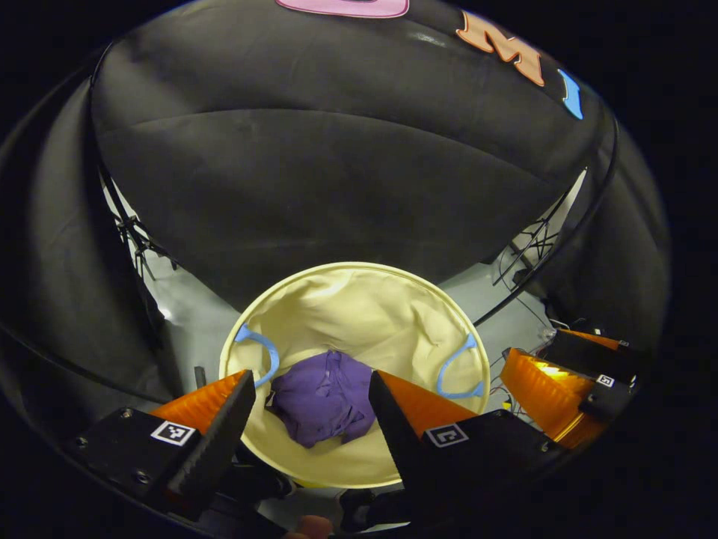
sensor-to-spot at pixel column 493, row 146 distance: 16.7 inches
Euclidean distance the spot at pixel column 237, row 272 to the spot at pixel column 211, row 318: 10.4 inches
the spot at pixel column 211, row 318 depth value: 24.5 inches
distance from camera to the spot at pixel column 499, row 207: 22.3 inches
